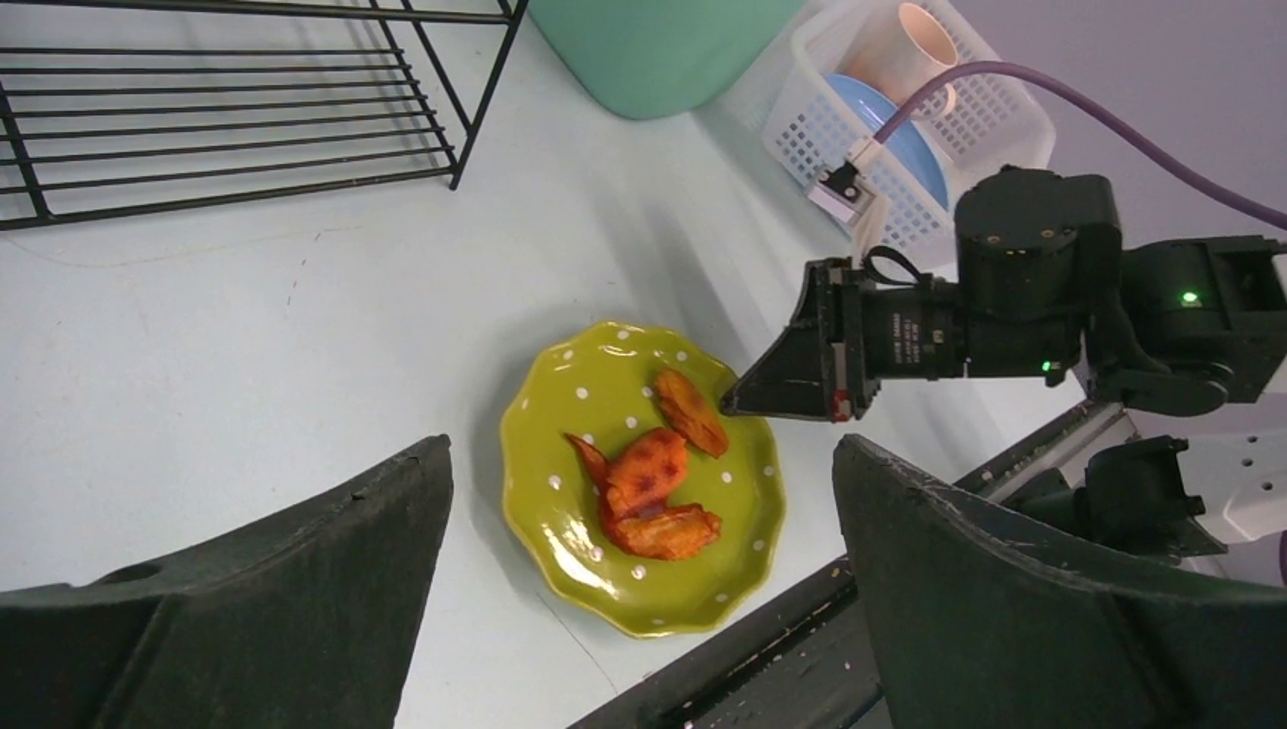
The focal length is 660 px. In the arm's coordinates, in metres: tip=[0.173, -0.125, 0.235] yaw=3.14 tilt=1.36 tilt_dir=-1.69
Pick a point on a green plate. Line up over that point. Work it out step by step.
Green plate: pixel (588, 394)
Going straight down, the gripper lands at: (434, 585)
Error right in the image ≈ 0.079 m
Error up in the image ≈ 0.120 m
Image right, in the arm's axes = (cos(yaw), sin(yaw)) = (cos(3.14), sin(3.14)) = (-1.000, 0.002)
Image up, in the arm's axes = (-sin(yaw), cos(yaw)) = (-0.002, -1.000)
Move = error right * image right + error up * image up = 0.079 * (-1.000, 0.002) + 0.120 * (-0.002, -1.000) = (-0.079, -0.120) m
Target = tip + move = (0.173, -0.125) + (-0.079, -0.120) = (0.094, -0.245) m
Distance to move = sqrt((-0.079)^2 + (-0.120)^2) = 0.144 m
Lined up to begin with (within 0.02 m)? 0.144 >= 0.02, so no
